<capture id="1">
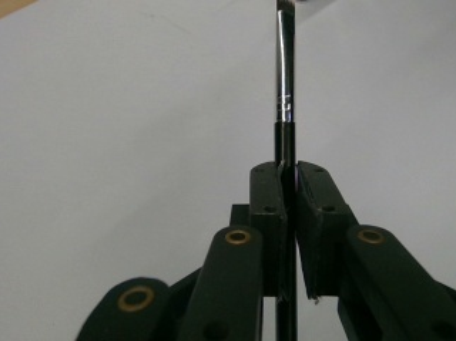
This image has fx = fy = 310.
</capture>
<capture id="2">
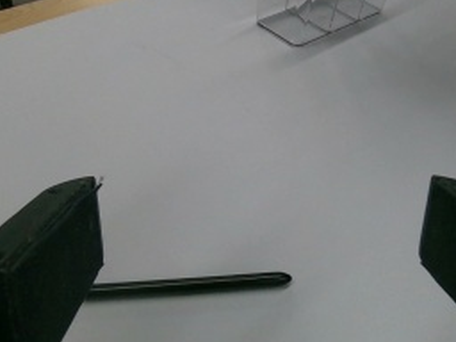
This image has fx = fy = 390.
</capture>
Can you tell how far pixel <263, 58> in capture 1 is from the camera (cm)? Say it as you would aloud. Twenty-five centimetres.
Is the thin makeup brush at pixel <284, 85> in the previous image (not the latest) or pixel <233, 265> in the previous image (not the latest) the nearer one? Pixel <233, 265> in the previous image (not the latest).
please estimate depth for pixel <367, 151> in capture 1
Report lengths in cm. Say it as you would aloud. Twenty centimetres.
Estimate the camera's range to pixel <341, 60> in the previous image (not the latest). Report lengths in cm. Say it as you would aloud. Twenty-four centimetres.
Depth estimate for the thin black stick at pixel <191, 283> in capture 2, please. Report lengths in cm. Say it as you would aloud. Nineteen centimetres.
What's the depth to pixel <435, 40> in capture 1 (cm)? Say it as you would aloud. Twenty-four centimetres.
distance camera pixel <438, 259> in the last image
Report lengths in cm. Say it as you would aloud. Nine centimetres.
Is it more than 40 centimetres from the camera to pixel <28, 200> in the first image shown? No.
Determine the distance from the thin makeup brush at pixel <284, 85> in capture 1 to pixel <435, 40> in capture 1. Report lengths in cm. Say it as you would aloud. Twenty-three centimetres.
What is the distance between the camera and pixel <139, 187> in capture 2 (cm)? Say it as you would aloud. Twenty-four centimetres.
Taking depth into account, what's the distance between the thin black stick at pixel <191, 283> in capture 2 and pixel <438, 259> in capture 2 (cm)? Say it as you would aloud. Thirteen centimetres.
